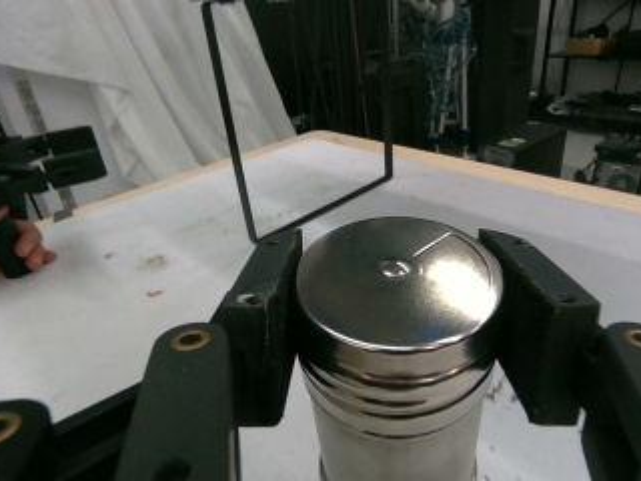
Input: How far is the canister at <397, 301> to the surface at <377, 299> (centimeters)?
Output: 0.4 cm
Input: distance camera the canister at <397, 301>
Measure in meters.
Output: 0.076 m
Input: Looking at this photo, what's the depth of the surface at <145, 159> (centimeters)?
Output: 171.5 cm
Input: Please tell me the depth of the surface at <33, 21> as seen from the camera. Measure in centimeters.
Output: 146.4 cm
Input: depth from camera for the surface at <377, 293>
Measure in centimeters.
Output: 7.9 cm
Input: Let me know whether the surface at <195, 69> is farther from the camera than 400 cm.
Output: No
